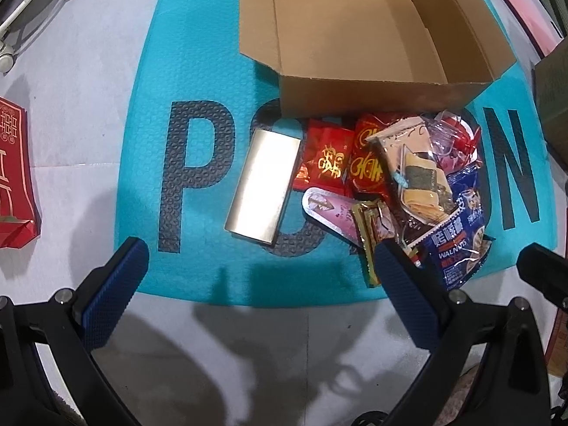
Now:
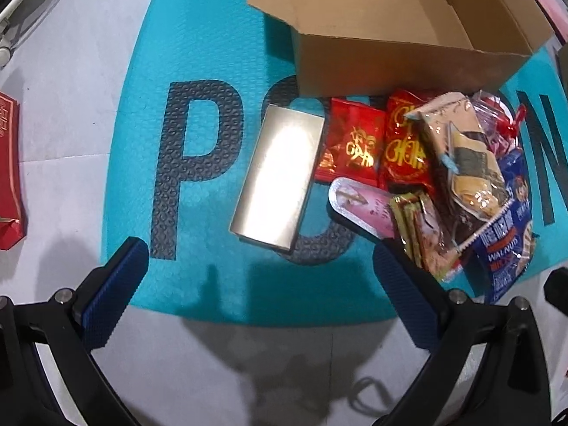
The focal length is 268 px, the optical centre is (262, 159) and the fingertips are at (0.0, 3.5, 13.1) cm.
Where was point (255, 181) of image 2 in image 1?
[244, 190]
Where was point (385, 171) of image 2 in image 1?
[350, 182]
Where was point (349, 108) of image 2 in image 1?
[323, 129]
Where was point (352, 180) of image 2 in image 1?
[322, 189]
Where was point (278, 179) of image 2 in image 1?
[262, 189]
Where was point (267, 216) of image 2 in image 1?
[253, 218]
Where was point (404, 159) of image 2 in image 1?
[365, 174]
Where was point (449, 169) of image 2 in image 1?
[399, 184]
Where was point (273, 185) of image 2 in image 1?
[259, 194]
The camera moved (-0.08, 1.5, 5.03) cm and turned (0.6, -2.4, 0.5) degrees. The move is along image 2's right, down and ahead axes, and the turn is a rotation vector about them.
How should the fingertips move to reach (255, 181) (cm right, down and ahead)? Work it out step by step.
Same point in image 1: (244, 190)
Lens distortion: small
With the camera's turn undone = (244, 190) rotated by (-0.6, 2.4, -0.5) degrees = (256, 193)
Shift in y = 193 - 181 = 12 px
Pixels from centre = 193 - 159 = 34 px
Depth = (focal length * move down - pixels from centre * move ahead) / shift = (268 * 1.5 - 34 * 5.03) / 12 = (402 - 171.02) / 12 = 230.98 / 12 = 19.2 cm
Right of the camera = (x - centre x) * depth / focal length = (255 - 262) * 19.2 / 268 = -0.5 cm
Down from the camera = (y - centre y) * depth / focal length = (181 - 159) * 19.2 / 268 = 1.6 cm
Offset = (right, down, depth) - fingertips = (-0.5, 1.6, 19.2) - (0.0, 3.5, 13.1) = (-0.5, -1.9, 6.1) cm
Between the fingers? no
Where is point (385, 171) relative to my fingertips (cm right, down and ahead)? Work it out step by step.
Same point in image 1: (350, 182)
Lens distortion: too large to triangulate
Depth by eye ≈ 18.8 cm
Right of the camera ≈ 9.3 cm
Down from the camera ≈ 0.9 cm
Offset = (right, down, depth) - fingertips = (9.3, 0.9, 18.8) - (0.0, 3.5, 13.1) = (9.3, -2.6, 5.7) cm
Between the fingers? no
